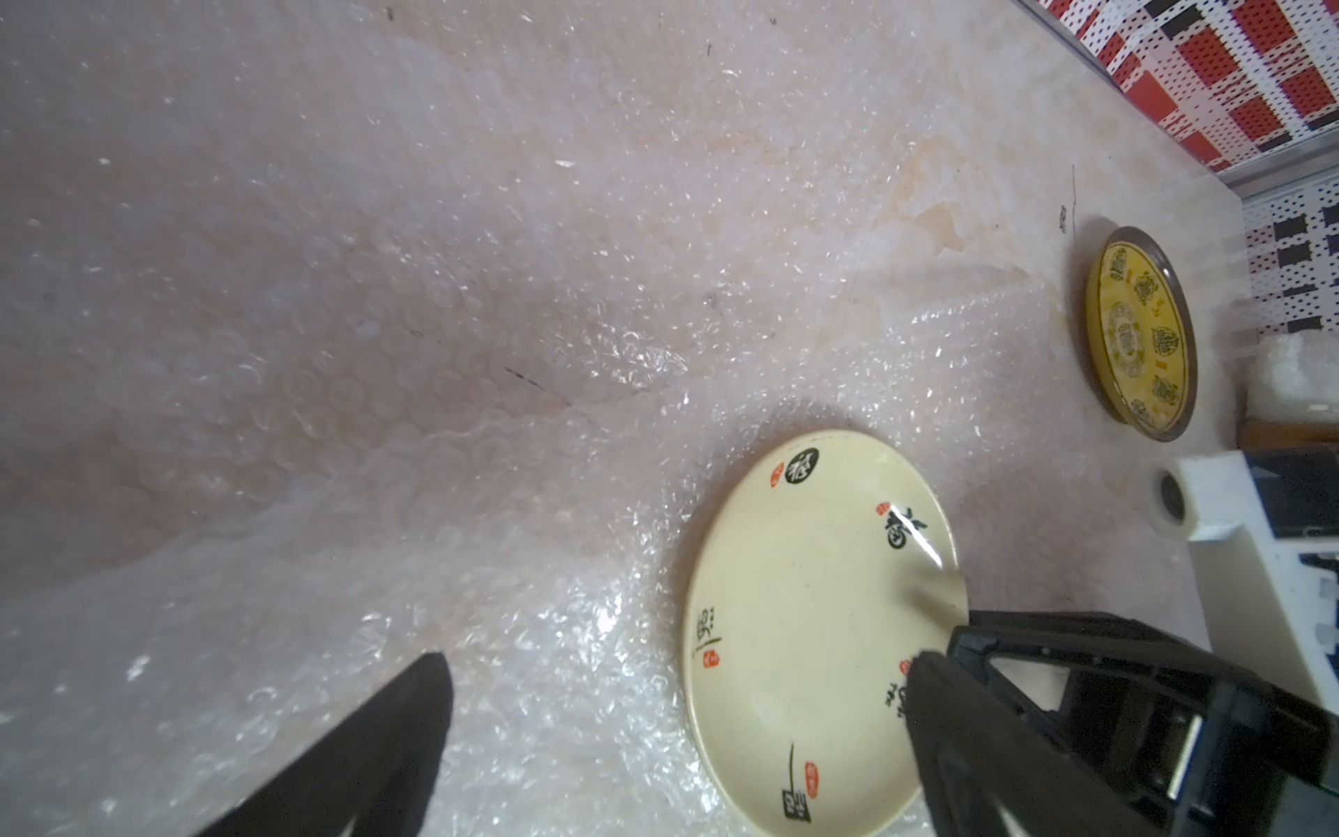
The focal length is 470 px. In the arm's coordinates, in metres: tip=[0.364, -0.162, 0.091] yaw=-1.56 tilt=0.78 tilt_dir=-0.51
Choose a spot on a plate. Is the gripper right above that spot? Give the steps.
Plate: at (811, 616)
Going straight down, the gripper lands at: (576, 608)
Error right in the image ≈ 0.104 m
Error up in the image ≈ -0.011 m
Image right, in the arm's axes = (cos(yaw), sin(yaw)) = (cos(-1.56), sin(-1.56)) = (0.011, -1.000)
Image up, in the arm's axes = (-sin(yaw), cos(yaw)) = (1.000, 0.011)
Move = error right × image right + error up × image up = 0.104 × (0.011, -1.000) + (-0.011) × (1.000, 0.011) = (-0.010, -0.104) m
Goal = tip + move = (0.364, -0.162) + (-0.010, -0.104) = (0.354, -0.266) m
Distance to move = √((-0.010)² + (-0.104)²) = 0.104 m
Lined up (within 0.02 m)? 0.104 ≥ 0.02, so no
